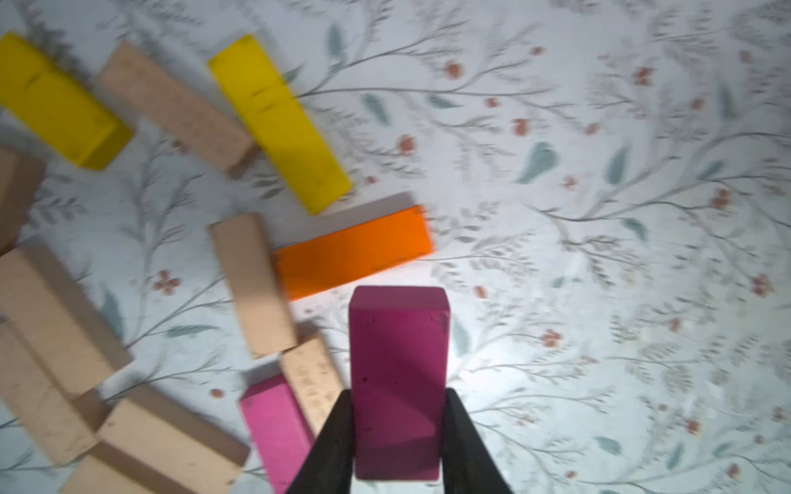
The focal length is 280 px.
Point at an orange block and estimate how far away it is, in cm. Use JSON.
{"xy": [333, 259], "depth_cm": 15.8}
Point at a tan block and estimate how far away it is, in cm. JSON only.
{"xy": [237, 234], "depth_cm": 14.9}
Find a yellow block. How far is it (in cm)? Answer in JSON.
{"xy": [270, 110], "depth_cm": 14.7}
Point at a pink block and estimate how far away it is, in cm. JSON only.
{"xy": [270, 408], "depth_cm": 15.8}
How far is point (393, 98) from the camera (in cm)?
16.9
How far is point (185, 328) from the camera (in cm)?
16.2
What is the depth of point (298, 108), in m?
0.149
